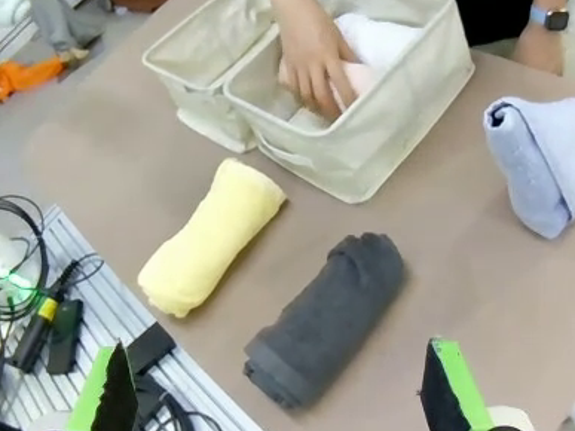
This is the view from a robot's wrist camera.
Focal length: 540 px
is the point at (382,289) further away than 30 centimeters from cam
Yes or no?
Yes.
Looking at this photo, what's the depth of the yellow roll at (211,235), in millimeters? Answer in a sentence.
In this image, the depth of the yellow roll at (211,235) is roughly 670 millimeters.
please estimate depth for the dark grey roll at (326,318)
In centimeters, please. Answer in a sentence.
Measured from the camera, the dark grey roll at (326,318) is 54 centimeters away.
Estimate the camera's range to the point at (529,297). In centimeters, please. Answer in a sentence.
The point at (529,297) has a depth from the camera of 53 centimeters.
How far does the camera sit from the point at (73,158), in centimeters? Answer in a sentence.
From where the picture was taken, the point at (73,158) is about 103 centimeters away.
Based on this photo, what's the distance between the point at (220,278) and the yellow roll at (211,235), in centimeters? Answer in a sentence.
Taking depth into account, the point at (220,278) and the yellow roll at (211,235) are 7 centimeters apart.
